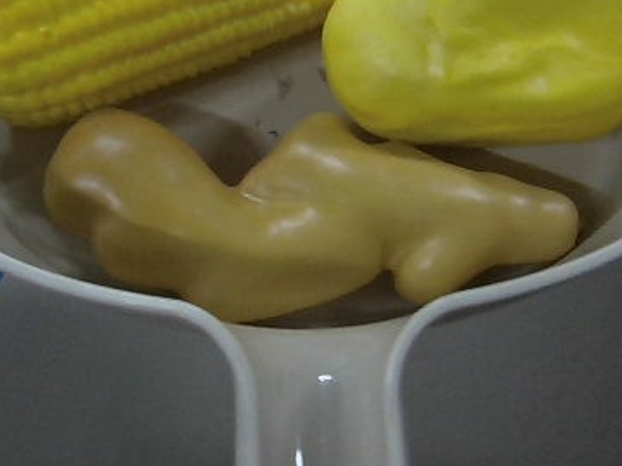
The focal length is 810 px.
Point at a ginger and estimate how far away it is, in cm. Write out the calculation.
Pixel: (336, 210)
Edge pixels: (50, 213), (577, 222)
Apparent size = √((577 - 50)² + (222 - 213)²) = 527 px
Physical size ≈ 12.2 cm
Depth = focal length · physical size / apparent size = 810 · 12.2 / 527 = 18.8 cm
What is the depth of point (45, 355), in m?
0.403
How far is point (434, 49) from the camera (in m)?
0.185
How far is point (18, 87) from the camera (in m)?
0.199
